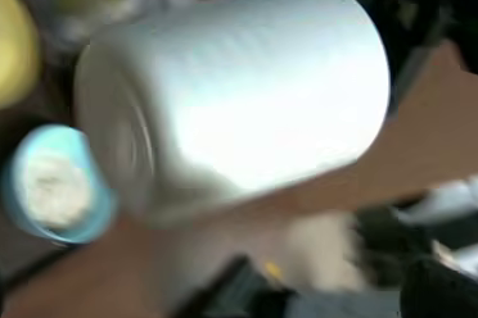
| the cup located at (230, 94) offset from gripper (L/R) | right by 0.4 inches |
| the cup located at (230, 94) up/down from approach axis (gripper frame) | up by 1.1 inches |
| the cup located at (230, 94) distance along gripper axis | 1.8 inches |
